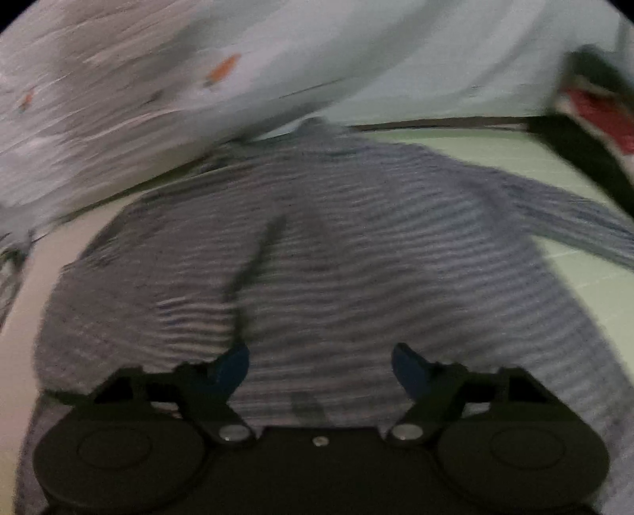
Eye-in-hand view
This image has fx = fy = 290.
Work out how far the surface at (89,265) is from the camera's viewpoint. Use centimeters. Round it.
30 cm
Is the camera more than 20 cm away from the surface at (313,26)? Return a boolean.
True
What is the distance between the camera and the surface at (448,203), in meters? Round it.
0.29 m
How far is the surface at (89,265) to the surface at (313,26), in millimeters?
455 mm
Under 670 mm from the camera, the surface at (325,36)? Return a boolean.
True
